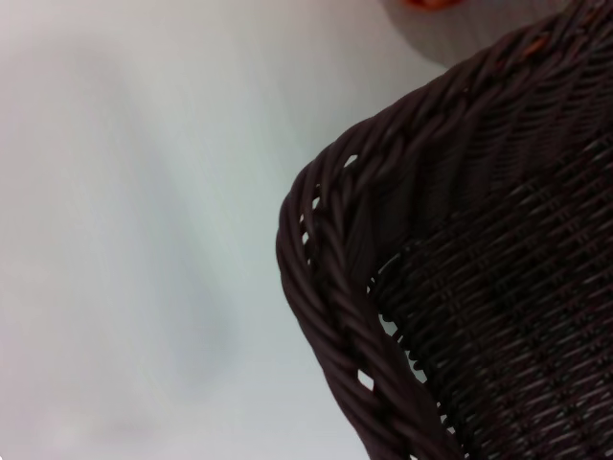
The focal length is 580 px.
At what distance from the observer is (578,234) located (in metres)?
0.25

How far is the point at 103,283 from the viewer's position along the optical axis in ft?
0.85

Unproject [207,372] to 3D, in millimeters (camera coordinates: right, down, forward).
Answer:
(-46, 62, 255)

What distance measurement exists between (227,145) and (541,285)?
0.15m

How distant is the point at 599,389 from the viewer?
241mm

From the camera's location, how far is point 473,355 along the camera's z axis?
0.24 m

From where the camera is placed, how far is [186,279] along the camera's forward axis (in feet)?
0.85

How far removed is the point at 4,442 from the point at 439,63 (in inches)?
10.13

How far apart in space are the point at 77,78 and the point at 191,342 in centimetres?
13.2

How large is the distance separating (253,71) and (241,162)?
43 mm

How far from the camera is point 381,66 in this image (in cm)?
27.2

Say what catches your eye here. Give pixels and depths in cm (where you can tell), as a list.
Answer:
- orange basket (427,5)
- brown basket (461,287): 24.9 cm

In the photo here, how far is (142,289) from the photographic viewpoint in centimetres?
25.9

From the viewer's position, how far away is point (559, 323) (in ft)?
0.81

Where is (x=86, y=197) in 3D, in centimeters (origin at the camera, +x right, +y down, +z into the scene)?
(-10.2, -1.5, 26.4)
